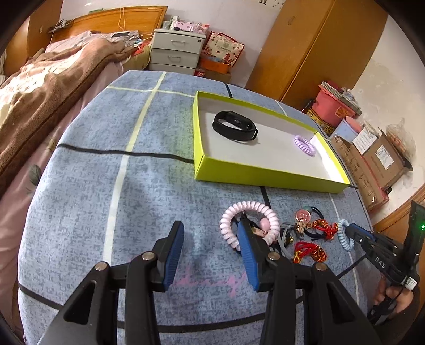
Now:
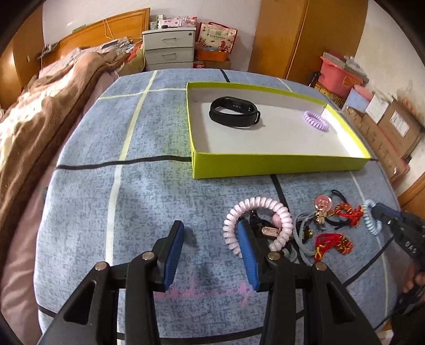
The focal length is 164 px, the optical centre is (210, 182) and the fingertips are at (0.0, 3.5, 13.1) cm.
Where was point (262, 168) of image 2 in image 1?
[254, 179]
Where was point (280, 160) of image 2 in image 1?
[271, 174]
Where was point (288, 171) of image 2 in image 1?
[276, 185]
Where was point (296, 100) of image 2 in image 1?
[289, 124]
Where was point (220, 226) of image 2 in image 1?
[216, 224]
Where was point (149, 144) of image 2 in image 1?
[155, 141]
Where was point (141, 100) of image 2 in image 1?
[150, 98]
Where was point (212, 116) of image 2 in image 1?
[215, 126]
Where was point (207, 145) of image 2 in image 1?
[209, 151]
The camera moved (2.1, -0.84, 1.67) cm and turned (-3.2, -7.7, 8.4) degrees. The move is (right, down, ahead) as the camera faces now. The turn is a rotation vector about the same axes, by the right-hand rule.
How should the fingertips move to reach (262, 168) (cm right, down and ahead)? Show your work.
Same point in image 1: (254, 179)
Lens distortion: small
With the camera's turn undone = (254, 179) rotated by (3.2, 7.7, -8.4) degrees = (277, 161)
Disparity in x = 277 - 262 = 15 px
Pixels from centre = 277 - 210 = 67 px
Depth = (focal length × move right - pixels from centre × move ahead) / disparity = (164 × 2.1 - 67 × 1.67) / 15 = (344.4 - 111.89) / 15 = 232.51 / 15 = 15.5 cm
Right of the camera ≈ 5.1 cm
Down from the camera ≈ -1.4 cm
From the fingertips = (right, down, depth) - fingertips = (5.1, -1.4, 15.5) - (0.0, 3.5, 13.1) = (5.1, -4.9, 2.4) cm
Between the fingers? no
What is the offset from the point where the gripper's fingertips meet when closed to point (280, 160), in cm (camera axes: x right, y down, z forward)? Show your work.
Same point in image 1: (271, 174)
Lens distortion: too large to triangulate
Depth by eye ≈ 13.8 cm
Right of the camera ≈ 6.4 cm
Down from the camera ≈ -2.1 cm
From the fingertips = (right, down, depth) - fingertips = (6.4, -2.1, 13.8) - (0.0, 3.5, 13.1) = (6.4, -5.6, 0.7) cm
Between the fingers? no
